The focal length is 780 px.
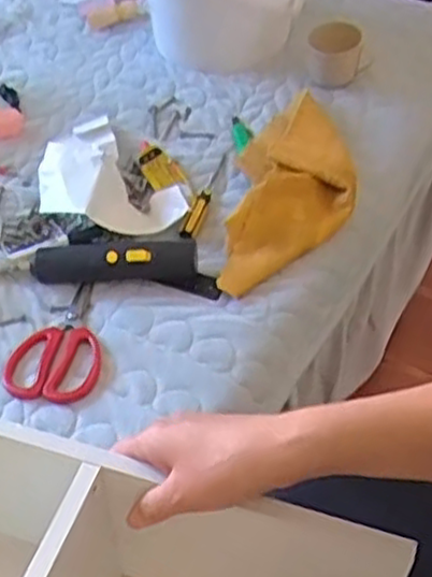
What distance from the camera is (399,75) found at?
910 mm

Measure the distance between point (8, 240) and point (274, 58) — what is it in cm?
38.3

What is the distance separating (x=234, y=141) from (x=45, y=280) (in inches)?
11.20

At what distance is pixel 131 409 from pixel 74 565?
0.481 feet

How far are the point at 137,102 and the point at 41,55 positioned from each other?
0.162 metres

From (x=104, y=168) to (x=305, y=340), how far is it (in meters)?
0.270

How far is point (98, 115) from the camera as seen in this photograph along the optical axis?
93.0 cm

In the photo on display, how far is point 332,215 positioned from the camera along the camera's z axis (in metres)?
0.793

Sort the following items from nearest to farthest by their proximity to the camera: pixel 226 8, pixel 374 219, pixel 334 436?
pixel 334 436
pixel 374 219
pixel 226 8

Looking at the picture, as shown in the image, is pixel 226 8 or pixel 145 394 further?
pixel 226 8

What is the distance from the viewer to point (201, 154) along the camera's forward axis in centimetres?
89.5

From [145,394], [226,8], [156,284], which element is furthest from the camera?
[226,8]

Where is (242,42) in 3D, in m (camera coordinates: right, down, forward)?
(0.028, -0.278, 0.944)

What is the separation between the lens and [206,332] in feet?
2.327

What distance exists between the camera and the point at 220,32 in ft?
3.097

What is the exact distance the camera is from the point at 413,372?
1.230m

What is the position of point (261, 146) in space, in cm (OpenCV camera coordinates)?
(4.7, -14.8, 86.2)

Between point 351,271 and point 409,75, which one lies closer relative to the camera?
point 351,271

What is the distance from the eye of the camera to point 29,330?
2.397 ft

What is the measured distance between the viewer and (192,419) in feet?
1.391

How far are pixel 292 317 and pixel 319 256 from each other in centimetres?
7.6

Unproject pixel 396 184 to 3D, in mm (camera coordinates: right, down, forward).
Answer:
(194, -110, 886)

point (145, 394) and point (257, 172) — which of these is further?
point (257, 172)
